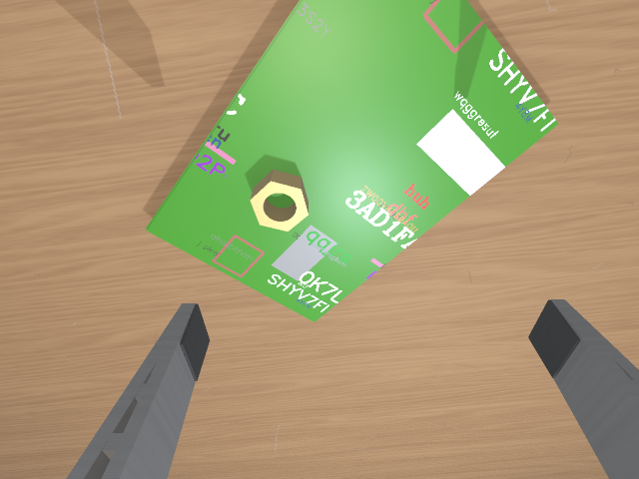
For alignment with the spot at pixel (x=9, y=433), the direction of travel is left.
The distance from the fingertips to the nut is 8.8cm.
The lateral shift required before the jaws line up with the spot at pixel (x=120, y=331) is 16.7cm left.
The lateral correction needed for the spot at pixel (x=601, y=261) is to the right.
The separation between the fingertips and the book measures 9.1cm.
